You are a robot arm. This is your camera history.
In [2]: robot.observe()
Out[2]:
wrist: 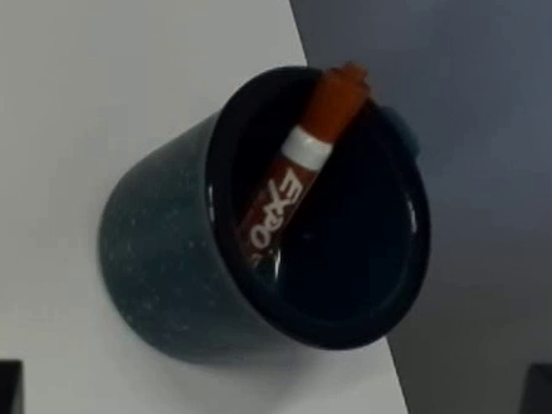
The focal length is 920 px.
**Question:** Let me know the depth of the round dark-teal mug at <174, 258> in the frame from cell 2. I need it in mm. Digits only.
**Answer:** 336

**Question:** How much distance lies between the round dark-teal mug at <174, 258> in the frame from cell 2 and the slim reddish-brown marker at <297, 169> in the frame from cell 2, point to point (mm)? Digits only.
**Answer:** 56

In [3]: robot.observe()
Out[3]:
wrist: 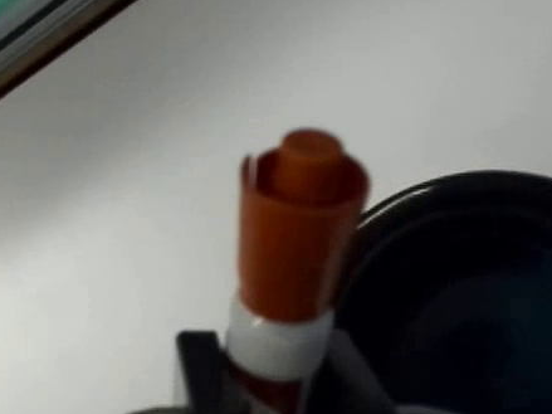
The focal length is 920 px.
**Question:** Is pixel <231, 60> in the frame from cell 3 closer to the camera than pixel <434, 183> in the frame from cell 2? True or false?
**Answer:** true

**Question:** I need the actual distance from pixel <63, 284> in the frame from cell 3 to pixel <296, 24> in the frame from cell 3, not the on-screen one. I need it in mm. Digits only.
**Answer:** 136

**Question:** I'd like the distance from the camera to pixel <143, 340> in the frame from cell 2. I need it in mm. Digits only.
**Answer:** 387

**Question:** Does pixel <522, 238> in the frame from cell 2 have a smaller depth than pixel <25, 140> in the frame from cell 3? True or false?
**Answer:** false

